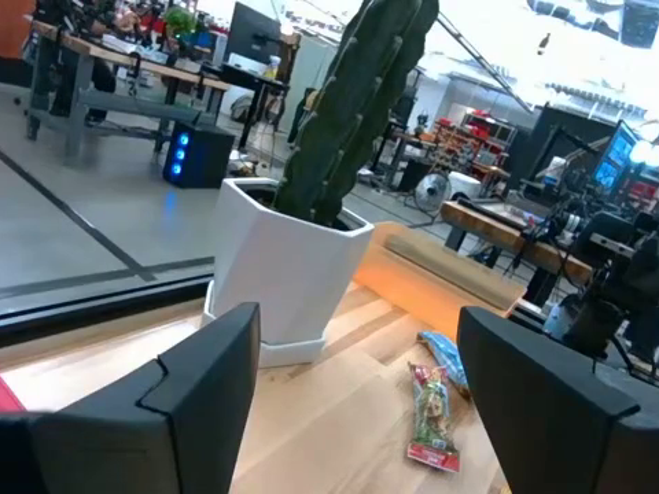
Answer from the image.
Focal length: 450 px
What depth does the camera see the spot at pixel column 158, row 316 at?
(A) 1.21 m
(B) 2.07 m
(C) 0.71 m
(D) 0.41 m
(D) 0.41 m

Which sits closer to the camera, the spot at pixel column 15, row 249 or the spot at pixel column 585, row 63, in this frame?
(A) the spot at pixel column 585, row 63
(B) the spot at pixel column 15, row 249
(B) the spot at pixel column 15, row 249

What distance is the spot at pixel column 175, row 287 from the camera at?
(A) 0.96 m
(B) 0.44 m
(B) 0.44 m

